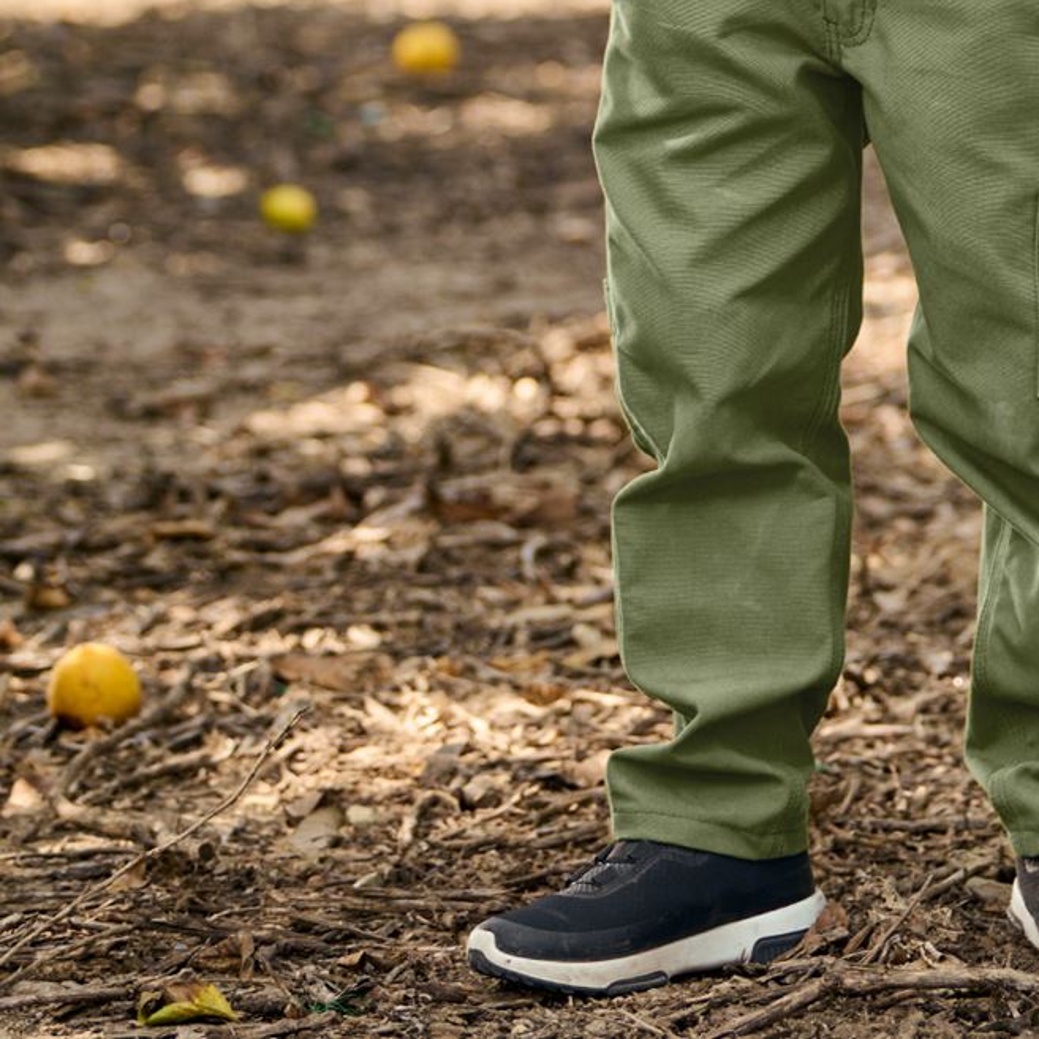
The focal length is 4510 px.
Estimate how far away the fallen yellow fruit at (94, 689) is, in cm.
663.3
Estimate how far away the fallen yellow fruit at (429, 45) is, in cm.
1464.1
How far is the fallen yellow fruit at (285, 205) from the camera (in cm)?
1182.4
